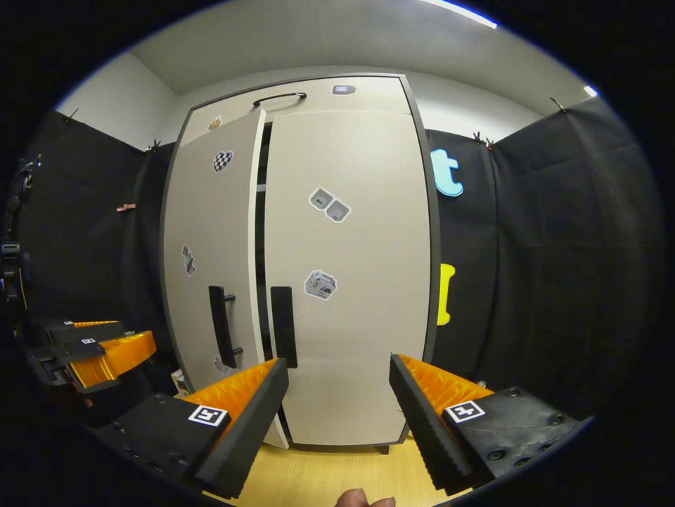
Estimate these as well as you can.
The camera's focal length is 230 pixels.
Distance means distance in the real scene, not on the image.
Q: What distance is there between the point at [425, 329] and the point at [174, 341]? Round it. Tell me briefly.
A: Somewhere around 50 cm.
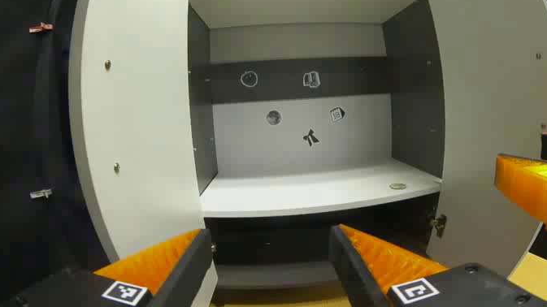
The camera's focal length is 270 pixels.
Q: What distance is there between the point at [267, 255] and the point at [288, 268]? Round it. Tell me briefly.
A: Somewhere around 7 cm.
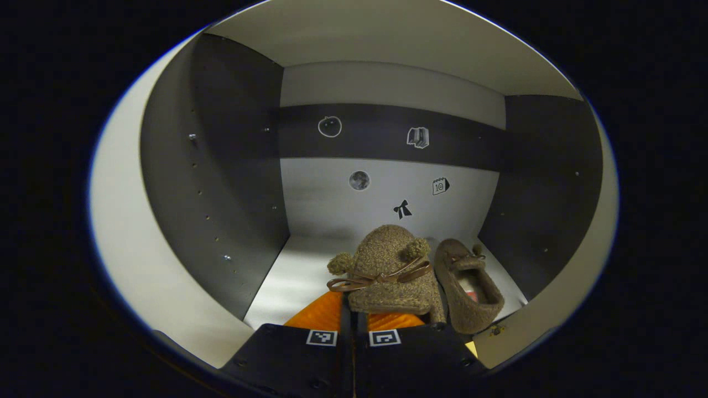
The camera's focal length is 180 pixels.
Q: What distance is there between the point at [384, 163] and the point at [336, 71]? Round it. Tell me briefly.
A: Somewhere around 23 cm.
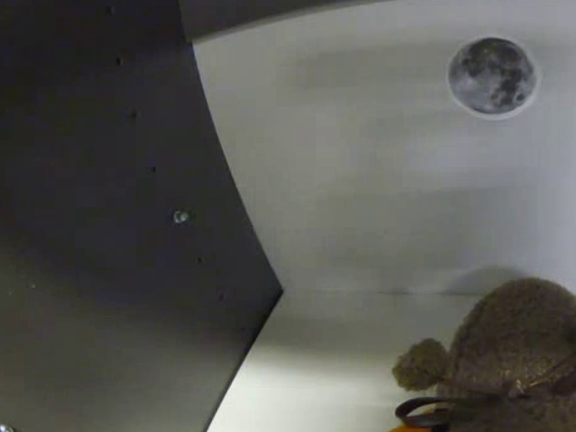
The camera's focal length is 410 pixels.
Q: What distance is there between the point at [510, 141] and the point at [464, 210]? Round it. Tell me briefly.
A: Somewhere around 5 cm.
